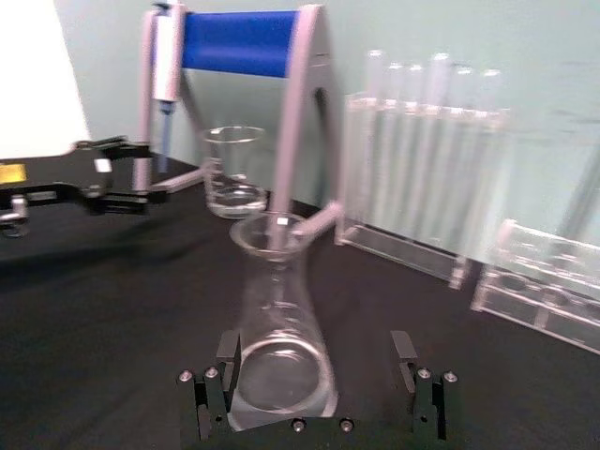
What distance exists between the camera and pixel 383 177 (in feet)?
1.577

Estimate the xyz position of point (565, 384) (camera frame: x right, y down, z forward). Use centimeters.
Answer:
(21.4, 12.8, 29.3)

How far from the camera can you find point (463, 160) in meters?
0.412

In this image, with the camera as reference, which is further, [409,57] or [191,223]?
[191,223]

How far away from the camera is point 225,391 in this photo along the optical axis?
0.134 m

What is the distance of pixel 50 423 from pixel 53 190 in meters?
0.194

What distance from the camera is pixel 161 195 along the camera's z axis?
36.5cm

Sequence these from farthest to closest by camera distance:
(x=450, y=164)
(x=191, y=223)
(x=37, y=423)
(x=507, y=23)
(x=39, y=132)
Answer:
(x=39, y=132) → (x=191, y=223) → (x=450, y=164) → (x=507, y=23) → (x=37, y=423)

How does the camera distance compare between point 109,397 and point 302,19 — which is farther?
point 302,19

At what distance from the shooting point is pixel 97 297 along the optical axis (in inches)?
15.20

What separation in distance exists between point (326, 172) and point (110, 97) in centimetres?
61.3

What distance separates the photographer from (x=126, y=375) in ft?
0.989

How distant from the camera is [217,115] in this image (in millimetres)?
650

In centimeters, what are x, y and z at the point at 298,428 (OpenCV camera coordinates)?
(0.0, 5.7, 10.3)

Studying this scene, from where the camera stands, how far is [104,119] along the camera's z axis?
0.916 metres

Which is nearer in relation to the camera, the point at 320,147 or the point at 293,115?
the point at 293,115

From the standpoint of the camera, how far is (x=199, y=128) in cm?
63.2

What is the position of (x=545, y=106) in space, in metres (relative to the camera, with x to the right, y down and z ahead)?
(0.235, -0.113, 0.347)

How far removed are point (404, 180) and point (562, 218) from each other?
6.74 inches

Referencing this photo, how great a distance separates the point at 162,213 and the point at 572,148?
509 millimetres

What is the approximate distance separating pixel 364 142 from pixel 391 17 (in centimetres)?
13.7

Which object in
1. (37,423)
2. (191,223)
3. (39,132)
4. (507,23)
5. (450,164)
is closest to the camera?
(37,423)

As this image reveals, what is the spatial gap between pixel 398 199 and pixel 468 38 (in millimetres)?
195
